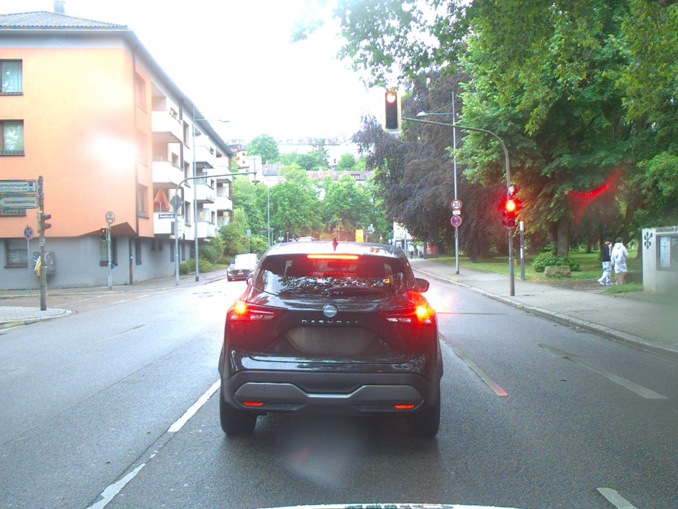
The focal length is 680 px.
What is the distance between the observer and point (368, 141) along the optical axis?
208ft

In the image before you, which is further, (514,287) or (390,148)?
(390,148)

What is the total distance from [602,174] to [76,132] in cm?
2580

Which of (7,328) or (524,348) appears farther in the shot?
(7,328)

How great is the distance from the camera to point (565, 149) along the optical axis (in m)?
32.3

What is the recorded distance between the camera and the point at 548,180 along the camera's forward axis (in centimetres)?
3490

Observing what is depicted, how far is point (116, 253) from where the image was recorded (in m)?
35.1

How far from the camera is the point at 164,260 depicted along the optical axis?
43714mm

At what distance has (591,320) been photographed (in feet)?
47.7

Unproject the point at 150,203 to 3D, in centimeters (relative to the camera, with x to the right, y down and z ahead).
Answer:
(-1048, -270, 3848)

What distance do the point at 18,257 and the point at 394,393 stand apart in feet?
110

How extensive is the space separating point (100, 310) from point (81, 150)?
594 inches

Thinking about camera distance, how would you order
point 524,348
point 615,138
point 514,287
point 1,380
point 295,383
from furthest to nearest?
point 615,138 → point 514,287 → point 524,348 → point 1,380 → point 295,383

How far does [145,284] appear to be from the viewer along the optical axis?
118 ft

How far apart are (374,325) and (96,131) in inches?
1245

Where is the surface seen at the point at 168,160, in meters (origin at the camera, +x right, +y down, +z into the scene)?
(-10.78, -5.64, 43.67)

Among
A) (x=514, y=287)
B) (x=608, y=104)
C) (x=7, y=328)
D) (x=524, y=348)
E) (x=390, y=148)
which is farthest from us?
(x=390, y=148)

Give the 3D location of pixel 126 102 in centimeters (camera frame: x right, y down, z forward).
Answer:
(-1035, -708, 3381)

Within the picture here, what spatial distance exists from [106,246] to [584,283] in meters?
23.1

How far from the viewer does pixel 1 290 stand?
33.8 m

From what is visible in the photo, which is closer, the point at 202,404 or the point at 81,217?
the point at 202,404

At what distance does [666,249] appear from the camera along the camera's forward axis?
19375 millimetres

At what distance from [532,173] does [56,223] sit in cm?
2383
